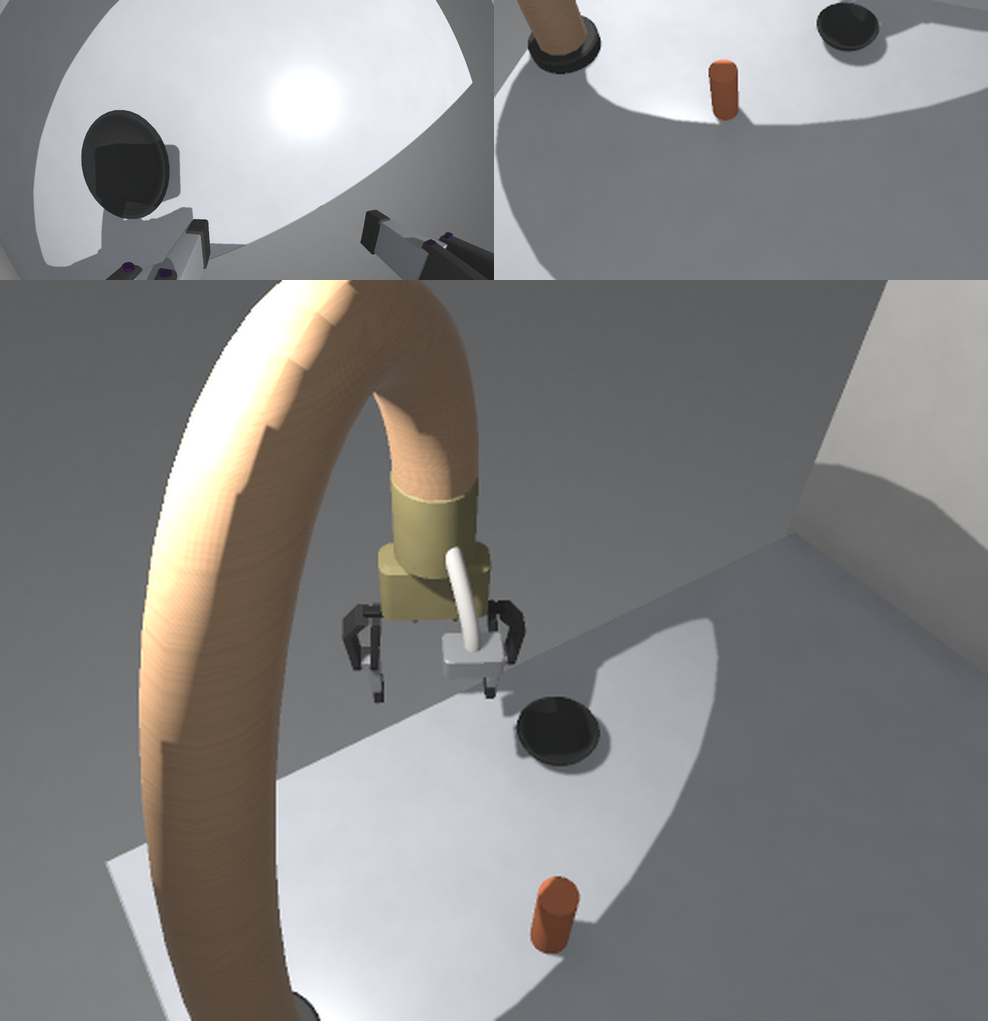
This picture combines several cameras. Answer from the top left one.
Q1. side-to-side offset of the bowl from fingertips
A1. 12.5 centimeters left

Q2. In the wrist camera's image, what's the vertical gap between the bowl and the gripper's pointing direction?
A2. 3.4 centimeters up

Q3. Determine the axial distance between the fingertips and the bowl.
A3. Approximately 4.2 centimeters

